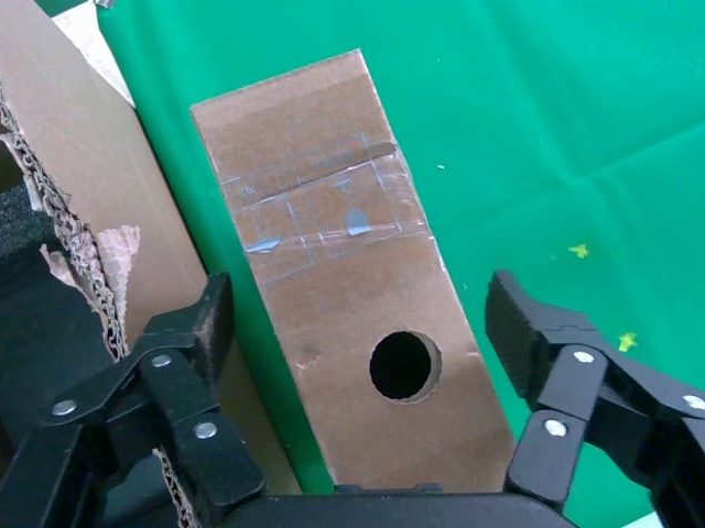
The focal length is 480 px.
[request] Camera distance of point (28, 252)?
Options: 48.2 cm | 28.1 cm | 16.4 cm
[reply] 28.1 cm
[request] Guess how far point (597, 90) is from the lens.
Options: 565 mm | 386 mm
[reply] 386 mm
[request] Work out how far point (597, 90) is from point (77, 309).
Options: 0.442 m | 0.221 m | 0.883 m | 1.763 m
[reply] 0.442 m
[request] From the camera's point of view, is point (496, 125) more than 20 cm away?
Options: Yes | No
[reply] Yes
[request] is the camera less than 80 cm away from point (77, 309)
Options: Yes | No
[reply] Yes
